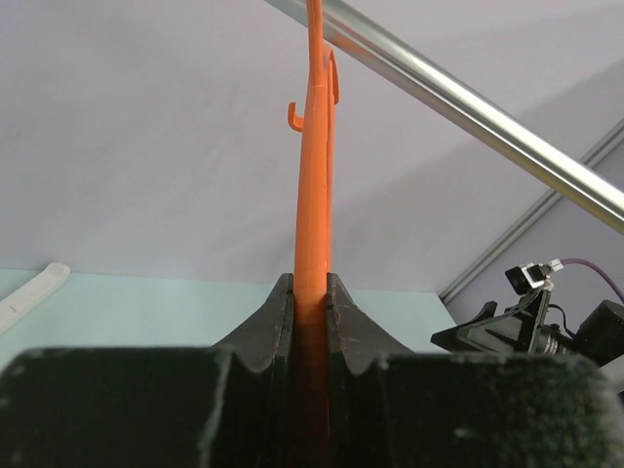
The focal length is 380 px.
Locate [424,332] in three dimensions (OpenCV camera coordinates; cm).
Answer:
(28.2, 24.7, 98.0)

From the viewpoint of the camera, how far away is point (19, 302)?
1.740 ft

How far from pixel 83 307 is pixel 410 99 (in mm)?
610

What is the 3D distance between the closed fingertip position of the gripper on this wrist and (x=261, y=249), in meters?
0.60

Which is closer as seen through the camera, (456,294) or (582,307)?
(582,307)

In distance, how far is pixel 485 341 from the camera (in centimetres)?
46.7

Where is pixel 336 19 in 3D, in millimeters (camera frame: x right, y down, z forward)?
(11, -110, 190)

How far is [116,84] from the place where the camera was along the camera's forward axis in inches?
17.53

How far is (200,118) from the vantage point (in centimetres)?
51.0

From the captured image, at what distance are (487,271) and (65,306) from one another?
100.3cm

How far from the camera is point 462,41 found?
0.56 meters

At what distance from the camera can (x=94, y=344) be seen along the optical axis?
557 millimetres

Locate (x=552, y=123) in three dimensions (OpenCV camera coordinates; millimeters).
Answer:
(479, -230, 762)

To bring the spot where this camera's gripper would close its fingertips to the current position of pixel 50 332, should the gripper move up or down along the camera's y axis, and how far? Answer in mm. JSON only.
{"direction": "down", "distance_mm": 119}

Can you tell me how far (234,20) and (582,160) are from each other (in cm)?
86.0

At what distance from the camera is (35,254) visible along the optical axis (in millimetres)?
573

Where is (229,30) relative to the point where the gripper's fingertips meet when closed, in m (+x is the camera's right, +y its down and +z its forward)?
(-0.099, -0.260, 0.295)

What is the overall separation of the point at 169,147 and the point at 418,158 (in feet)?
1.42

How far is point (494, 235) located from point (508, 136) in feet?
2.90

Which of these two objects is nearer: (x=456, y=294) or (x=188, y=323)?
(x=188, y=323)

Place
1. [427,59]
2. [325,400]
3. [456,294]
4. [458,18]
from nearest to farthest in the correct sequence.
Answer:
[325,400]
[427,59]
[458,18]
[456,294]

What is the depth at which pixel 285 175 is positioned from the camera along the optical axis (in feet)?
2.06

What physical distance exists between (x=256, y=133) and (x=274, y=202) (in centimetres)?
14.3

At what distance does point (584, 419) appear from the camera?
0.101 ft

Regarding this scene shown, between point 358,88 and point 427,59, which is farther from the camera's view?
point 358,88

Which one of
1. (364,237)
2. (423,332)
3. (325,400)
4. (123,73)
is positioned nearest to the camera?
(325,400)

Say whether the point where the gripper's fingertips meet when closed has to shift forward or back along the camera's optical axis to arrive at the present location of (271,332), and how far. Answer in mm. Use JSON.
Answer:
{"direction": "back", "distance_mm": 62}
